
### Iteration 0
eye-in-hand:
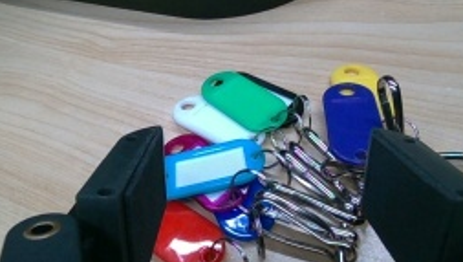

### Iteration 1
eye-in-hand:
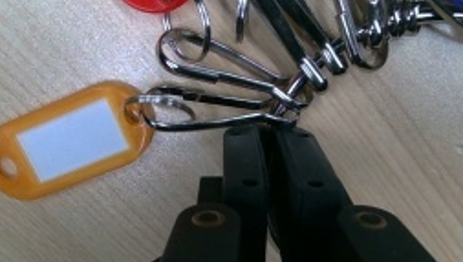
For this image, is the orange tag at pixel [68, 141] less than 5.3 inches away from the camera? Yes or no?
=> yes
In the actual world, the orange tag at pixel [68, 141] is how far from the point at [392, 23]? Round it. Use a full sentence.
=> The Euclidean distance from the orange tag at pixel [68, 141] to the point at [392, 23] measures 3 inches.
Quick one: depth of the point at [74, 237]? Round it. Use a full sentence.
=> Measured from the camera, the point at [74, 237] is 5 inches away.
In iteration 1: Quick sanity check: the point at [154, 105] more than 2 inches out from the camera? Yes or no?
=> yes
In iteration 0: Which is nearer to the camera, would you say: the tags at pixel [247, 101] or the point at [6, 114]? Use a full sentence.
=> Looking at the tags at pixel [247, 101] and the point at [6, 114], what sits nearer the lens is the tags at pixel [247, 101].
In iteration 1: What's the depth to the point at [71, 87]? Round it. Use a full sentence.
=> The point at [71, 87] is at a depth of 4 inches.
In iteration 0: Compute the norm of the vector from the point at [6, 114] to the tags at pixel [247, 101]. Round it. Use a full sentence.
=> Measured in 3D, the distance from the point at [6, 114] to the tags at pixel [247, 101] is 5 inches.
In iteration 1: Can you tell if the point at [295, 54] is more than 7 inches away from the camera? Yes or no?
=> no
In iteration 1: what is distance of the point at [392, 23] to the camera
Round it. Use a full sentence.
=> The camera is separated from the point at [392, 23] by 4 inches.
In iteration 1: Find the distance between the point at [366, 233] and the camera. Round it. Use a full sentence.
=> Relative to the camera, the point at [366, 233] sits at a depth of 3 inches.
